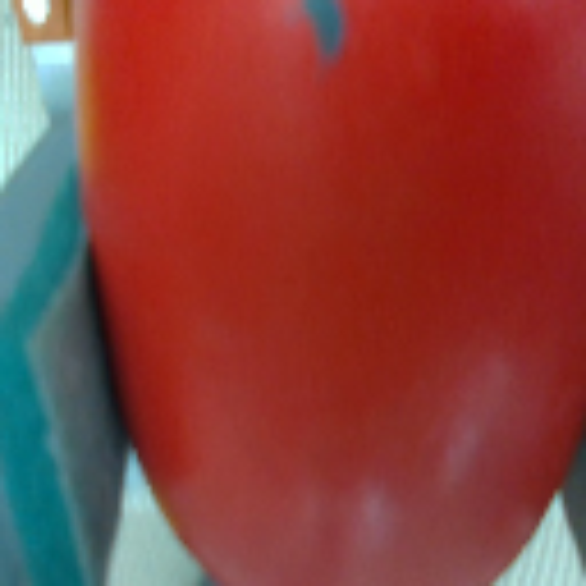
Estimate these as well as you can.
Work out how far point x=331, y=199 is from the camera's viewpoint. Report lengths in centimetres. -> 4.4 cm.
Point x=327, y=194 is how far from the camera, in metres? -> 0.044 m.
